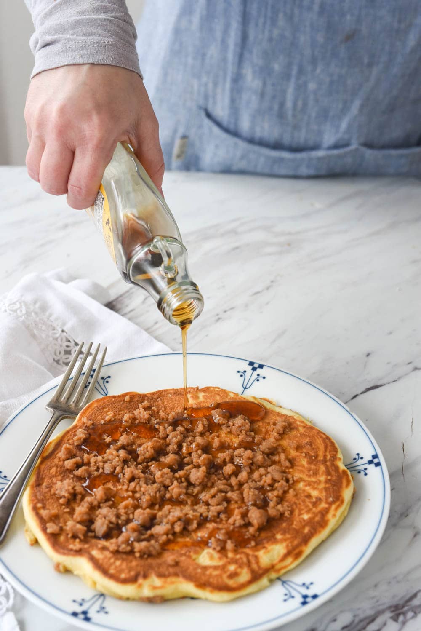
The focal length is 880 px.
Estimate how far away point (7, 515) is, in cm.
50.4
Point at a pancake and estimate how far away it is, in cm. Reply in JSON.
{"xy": [185, 495], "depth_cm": 52.6}
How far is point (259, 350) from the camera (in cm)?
69.3
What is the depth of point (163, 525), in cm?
50.5
